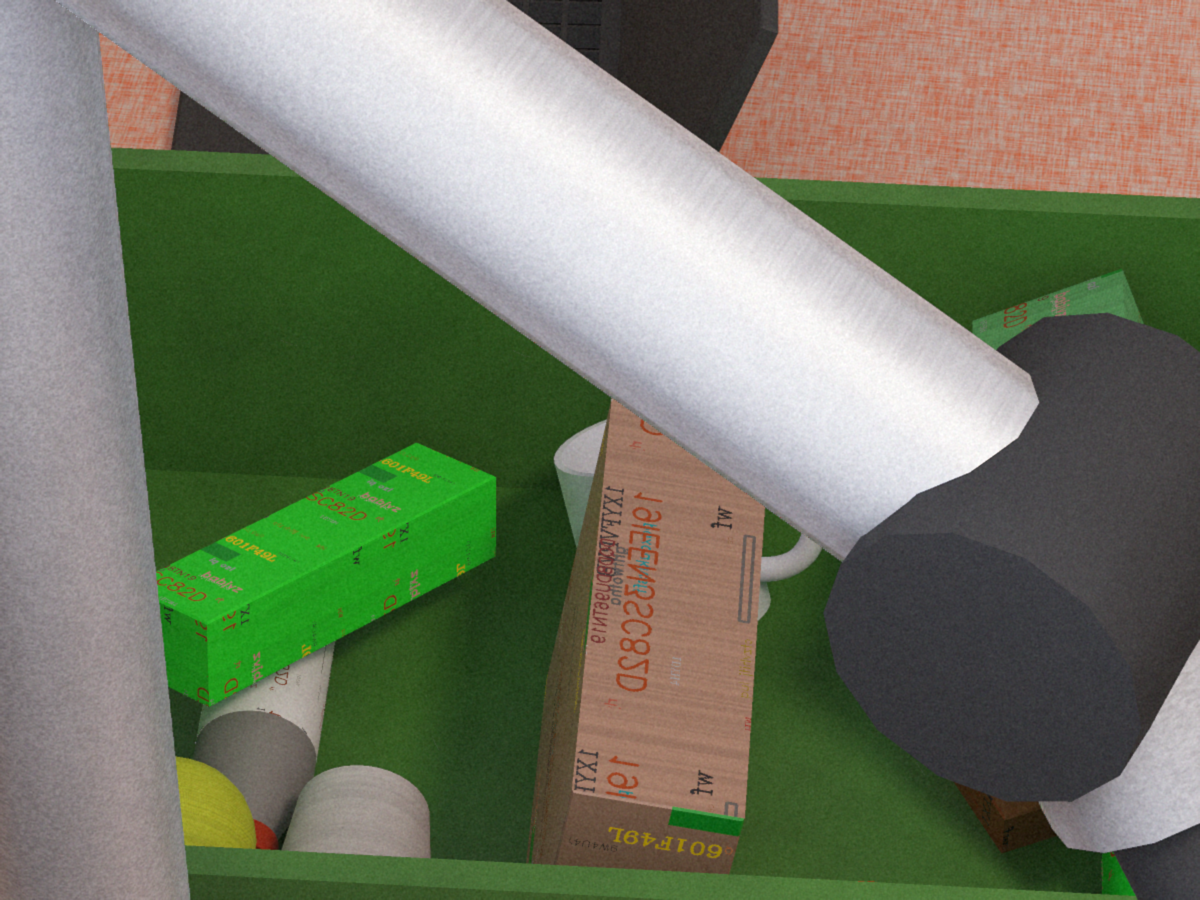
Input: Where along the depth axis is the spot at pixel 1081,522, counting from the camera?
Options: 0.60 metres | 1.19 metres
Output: 1.19 metres
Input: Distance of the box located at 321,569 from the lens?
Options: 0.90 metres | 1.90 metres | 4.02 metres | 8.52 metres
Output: 1.90 metres
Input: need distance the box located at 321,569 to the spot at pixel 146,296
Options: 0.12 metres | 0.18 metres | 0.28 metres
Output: 0.18 metres
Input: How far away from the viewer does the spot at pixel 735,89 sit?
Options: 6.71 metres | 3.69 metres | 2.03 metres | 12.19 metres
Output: 2.03 metres
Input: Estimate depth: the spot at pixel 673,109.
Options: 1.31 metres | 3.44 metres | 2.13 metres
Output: 2.13 metres
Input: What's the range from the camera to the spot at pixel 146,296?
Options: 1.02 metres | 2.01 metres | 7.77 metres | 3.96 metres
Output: 2.01 metres
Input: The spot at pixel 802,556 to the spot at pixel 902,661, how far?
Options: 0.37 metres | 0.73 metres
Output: 0.73 metres
